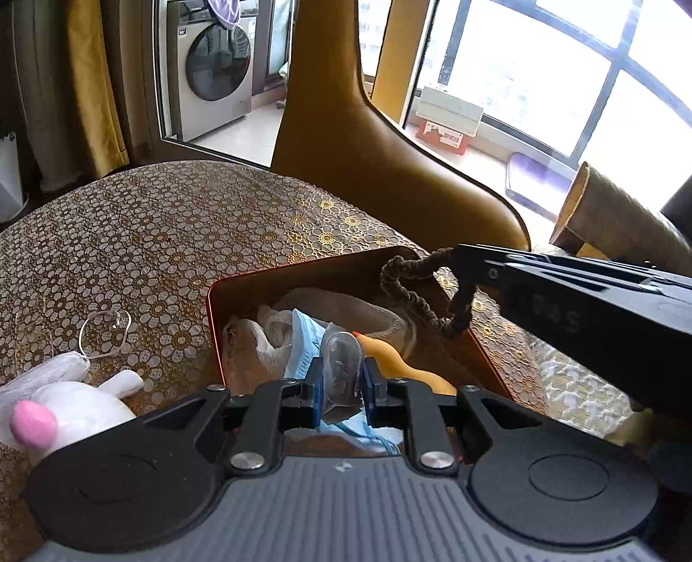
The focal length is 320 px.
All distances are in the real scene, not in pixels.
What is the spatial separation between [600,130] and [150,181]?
268.2 centimetres

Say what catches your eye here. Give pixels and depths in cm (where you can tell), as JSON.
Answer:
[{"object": "yellow soft toy", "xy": [392, 361], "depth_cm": 24.1}, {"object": "pale blue face mask", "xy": [305, 346]}, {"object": "tan leather chair", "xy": [389, 173], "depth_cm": 63.6}, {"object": "patterned tablecloth", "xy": [173, 234], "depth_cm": 35.4}, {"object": "brown braided scrunchie", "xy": [422, 270]}, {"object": "pink nose", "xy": [34, 424]}]

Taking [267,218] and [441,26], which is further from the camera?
[441,26]

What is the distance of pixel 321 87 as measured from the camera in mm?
597

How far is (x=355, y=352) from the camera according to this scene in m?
0.139

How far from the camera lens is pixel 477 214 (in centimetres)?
60.6

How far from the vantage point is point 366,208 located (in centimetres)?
69.6

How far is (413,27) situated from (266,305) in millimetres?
794

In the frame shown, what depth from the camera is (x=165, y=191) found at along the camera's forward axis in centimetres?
40.7

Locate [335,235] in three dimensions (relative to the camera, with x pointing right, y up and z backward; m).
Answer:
(-0.009, 0.066, -0.391)

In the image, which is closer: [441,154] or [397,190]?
[397,190]

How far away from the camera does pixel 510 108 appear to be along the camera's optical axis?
6.110 ft

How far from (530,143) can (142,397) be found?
2.595m

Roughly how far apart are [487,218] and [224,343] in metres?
0.563

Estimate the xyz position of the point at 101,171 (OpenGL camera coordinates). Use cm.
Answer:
(-115.1, 56.2, -115.0)

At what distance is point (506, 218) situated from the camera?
2.000ft

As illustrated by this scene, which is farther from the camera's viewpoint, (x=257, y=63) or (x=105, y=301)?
(x=257, y=63)

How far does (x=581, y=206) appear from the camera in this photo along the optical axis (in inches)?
19.90
